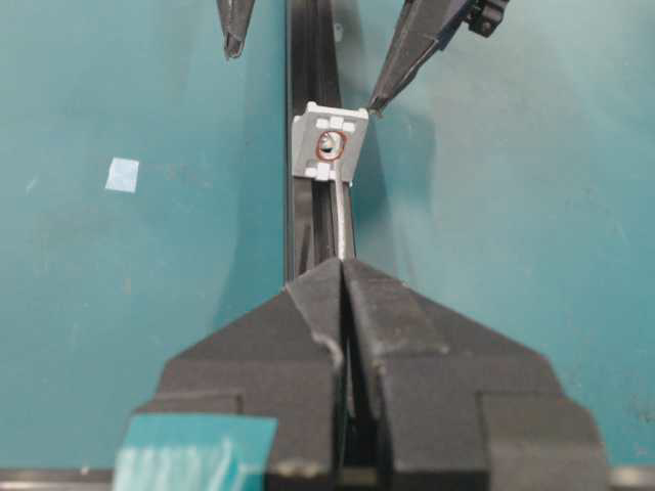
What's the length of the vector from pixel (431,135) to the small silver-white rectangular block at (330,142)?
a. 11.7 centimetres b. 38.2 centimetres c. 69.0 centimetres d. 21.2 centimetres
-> a
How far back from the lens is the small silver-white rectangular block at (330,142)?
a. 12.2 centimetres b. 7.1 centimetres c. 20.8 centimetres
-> c
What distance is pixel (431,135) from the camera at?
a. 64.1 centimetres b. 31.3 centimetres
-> b
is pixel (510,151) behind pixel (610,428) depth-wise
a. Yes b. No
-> a
